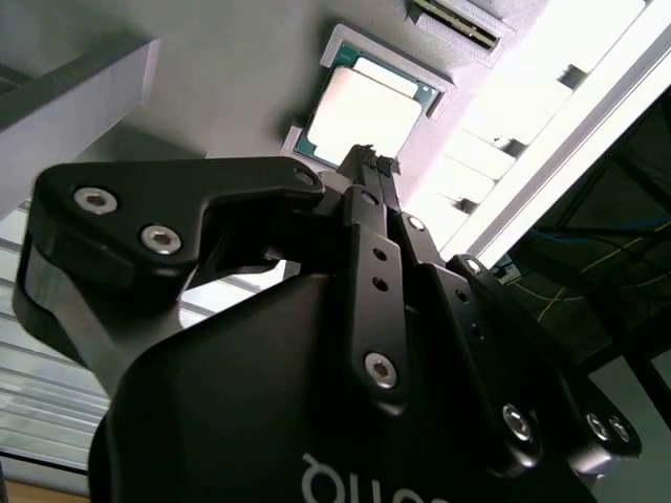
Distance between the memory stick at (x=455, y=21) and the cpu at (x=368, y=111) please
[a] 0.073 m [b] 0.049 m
[b] 0.049 m
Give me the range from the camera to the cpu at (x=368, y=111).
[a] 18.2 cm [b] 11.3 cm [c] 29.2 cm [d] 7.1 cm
[a] 18.2 cm
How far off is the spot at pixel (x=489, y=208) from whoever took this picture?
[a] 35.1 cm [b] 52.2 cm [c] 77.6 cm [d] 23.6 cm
[d] 23.6 cm
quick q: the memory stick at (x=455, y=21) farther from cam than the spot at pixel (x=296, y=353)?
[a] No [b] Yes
[b] Yes
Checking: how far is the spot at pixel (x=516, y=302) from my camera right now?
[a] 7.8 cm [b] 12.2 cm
[b] 12.2 cm
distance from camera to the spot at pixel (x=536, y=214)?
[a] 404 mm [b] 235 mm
[b] 235 mm
